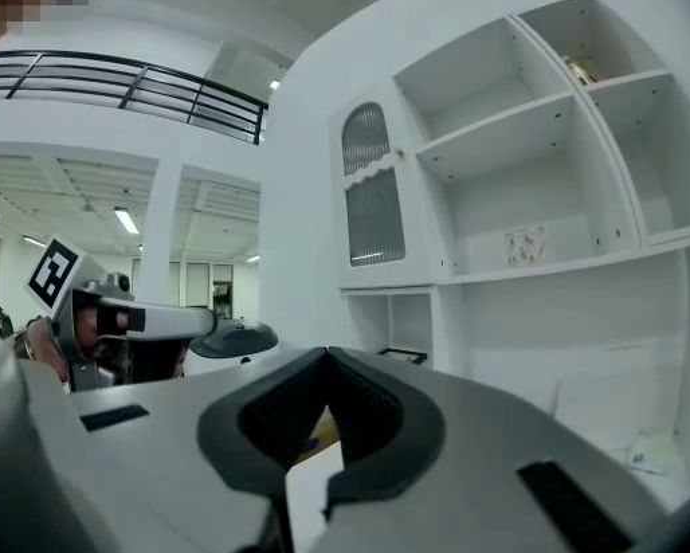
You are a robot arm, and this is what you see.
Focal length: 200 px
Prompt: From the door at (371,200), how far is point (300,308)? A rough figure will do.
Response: My estimate is 88 centimetres.

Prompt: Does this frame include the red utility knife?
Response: No.

